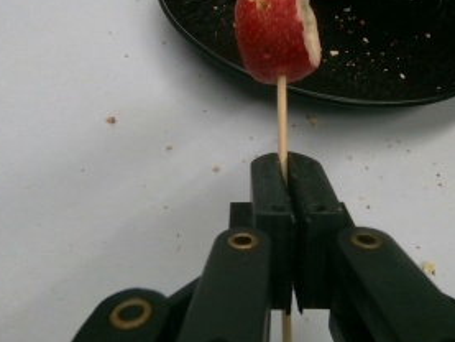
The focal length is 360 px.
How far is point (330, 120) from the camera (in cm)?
18.1
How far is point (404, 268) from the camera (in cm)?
6.1
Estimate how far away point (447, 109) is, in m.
0.195
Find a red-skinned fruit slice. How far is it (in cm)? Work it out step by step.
Location: (276, 32)
Edge pixels: (236, 41), (316, 21)
Apparent size = sqrt((316 - 236)**2 + (41 - 21)**2) = 82 px
Actual size ~ 2.1 cm
Depth = focal length * actual size / apparent size = 360 * 2.1 / 82 = 9.2 cm
